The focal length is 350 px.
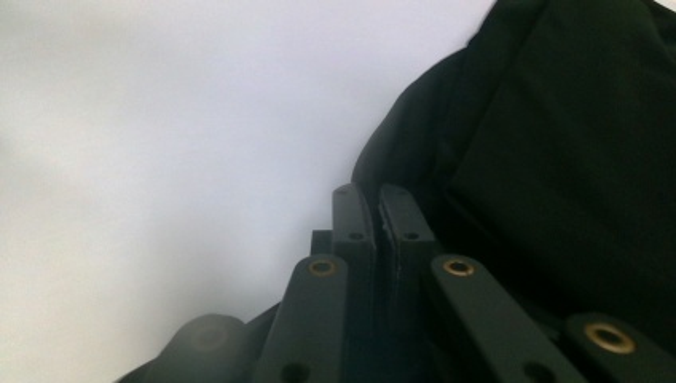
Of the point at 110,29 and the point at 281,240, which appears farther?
the point at 110,29

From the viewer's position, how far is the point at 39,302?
0.109 m

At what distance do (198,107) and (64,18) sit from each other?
100 millimetres

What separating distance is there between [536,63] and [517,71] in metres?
0.012

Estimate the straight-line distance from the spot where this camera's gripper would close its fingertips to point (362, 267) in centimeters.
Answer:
3.8

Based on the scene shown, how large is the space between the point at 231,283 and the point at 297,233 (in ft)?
0.086

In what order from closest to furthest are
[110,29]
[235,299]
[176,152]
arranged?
[235,299] → [176,152] → [110,29]

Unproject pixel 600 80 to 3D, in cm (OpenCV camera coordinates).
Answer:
(11.7, -4.9, 15.4)

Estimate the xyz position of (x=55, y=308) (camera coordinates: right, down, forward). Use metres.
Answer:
(-0.089, 0.037, 0.108)

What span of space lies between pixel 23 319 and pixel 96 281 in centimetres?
2.2

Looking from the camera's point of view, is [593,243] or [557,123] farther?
[557,123]

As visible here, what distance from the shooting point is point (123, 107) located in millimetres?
147

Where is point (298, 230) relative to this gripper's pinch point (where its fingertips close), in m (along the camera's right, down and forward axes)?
(-0.022, 0.007, 0.008)

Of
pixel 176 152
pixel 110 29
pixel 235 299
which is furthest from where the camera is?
pixel 110 29

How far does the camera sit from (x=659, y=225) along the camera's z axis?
113 mm

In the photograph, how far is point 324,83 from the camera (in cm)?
15.3

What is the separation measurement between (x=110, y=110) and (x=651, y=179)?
21.3 centimetres

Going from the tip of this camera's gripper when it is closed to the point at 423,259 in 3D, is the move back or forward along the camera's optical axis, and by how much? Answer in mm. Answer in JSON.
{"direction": "back", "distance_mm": 38}

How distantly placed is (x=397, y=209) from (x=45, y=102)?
0.160 m

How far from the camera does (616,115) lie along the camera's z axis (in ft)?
0.465

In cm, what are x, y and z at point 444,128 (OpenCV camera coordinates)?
(4.1, -2.4, 13.3)

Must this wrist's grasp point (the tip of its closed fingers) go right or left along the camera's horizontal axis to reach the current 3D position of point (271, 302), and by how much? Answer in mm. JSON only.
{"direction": "left", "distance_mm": 29}

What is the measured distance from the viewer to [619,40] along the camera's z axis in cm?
16.5

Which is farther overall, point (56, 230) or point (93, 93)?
point (93, 93)

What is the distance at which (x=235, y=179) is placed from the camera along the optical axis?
0.426ft

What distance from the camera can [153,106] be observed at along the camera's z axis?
0.147 m

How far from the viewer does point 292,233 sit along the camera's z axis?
119 millimetres
